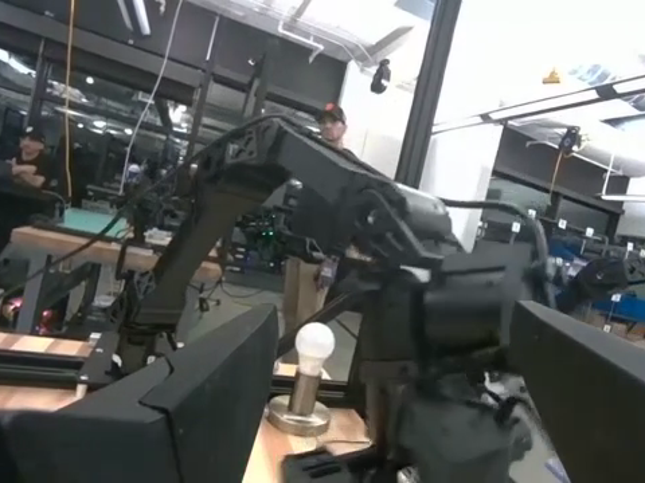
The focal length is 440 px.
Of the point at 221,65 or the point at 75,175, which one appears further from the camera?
the point at 221,65

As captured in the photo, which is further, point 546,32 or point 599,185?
point 599,185

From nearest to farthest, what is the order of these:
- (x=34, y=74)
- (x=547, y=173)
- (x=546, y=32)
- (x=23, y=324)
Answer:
1. (x=23, y=324)
2. (x=546, y=32)
3. (x=34, y=74)
4. (x=547, y=173)

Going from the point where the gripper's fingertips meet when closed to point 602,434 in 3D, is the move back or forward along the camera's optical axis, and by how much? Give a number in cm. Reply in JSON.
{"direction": "back", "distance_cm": 3.8}

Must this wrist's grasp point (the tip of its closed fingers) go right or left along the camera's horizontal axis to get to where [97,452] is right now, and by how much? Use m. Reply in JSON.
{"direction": "left", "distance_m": 0.043}

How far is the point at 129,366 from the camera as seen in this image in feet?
2.146

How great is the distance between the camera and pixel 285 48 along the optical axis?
454.6 centimetres

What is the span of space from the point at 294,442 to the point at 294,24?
4.362 m

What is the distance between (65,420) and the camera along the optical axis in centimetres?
4.2

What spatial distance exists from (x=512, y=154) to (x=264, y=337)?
5.204 m

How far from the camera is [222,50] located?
14.133 feet

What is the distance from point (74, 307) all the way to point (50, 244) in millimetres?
1115

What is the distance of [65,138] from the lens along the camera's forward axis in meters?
3.852

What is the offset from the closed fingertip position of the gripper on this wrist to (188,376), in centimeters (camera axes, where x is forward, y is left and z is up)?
(-4.0, 4.0, -0.1)

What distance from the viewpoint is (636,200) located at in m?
4.591

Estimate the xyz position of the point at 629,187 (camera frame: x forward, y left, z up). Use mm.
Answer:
(4645, -3508, 625)

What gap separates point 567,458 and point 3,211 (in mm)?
4537

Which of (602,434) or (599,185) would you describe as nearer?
(602,434)

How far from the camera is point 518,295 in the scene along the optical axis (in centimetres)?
24.0

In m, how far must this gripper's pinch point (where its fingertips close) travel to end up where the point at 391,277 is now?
0.192

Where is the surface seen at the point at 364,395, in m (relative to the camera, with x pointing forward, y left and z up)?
(0.737, -0.074, -0.263)

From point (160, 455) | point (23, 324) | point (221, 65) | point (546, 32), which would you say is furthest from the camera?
point (221, 65)

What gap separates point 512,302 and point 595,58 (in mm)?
3746

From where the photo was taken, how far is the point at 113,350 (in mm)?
717

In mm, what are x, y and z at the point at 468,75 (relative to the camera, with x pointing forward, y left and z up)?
(3722, -1283, 1459)

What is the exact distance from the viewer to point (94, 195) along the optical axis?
12.080 feet

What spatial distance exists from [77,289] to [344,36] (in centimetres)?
319.1
